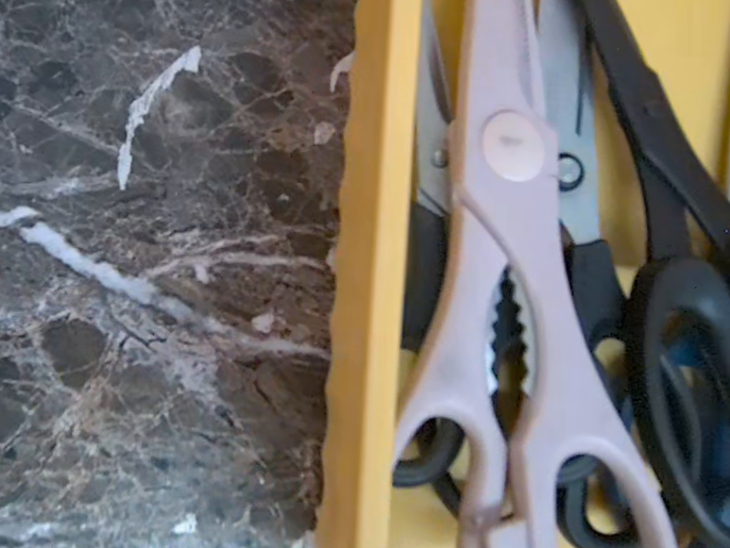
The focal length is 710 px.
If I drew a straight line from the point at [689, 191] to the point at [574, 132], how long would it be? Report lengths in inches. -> 1.2 inches
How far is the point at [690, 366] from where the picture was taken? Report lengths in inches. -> 8.3 inches
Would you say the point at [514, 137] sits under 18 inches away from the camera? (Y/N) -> Y
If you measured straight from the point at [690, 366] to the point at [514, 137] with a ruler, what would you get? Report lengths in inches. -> 2.8 inches
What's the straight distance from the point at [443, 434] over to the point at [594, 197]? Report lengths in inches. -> 2.8 inches
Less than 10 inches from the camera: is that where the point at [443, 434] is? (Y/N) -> Y
